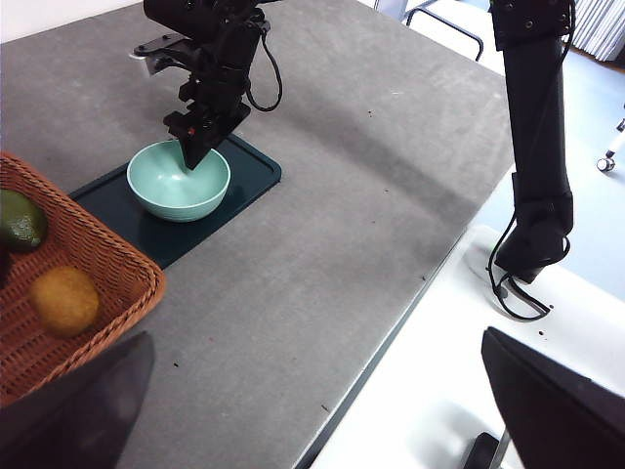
From the camera's view, which side of the gripper, right or left, is opposite the side the orange-brown fruit at 64,302 is on? right
After spinning the image half a turn, is the basket at 89,265 on the right-hand side? yes
